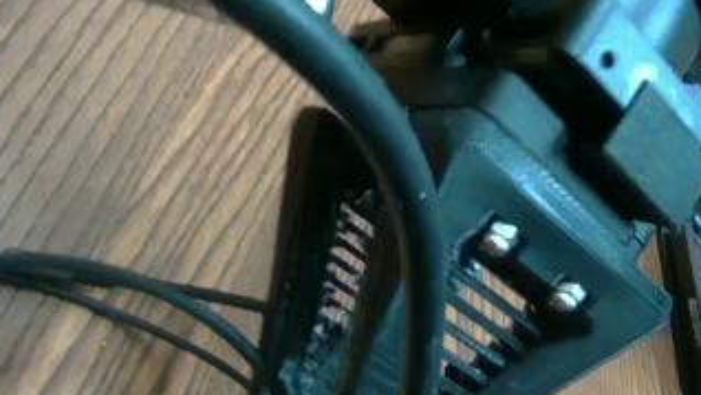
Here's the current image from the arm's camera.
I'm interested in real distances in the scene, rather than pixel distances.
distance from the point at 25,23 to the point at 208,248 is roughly 12.2cm
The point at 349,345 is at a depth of 13.5cm.
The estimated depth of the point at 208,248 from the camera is 30.3cm.
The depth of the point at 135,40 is 34.5cm.
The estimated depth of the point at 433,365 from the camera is 7.9cm.
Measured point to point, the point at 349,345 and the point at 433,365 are 5.7cm apart.
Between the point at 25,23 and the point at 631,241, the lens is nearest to the point at 631,241.
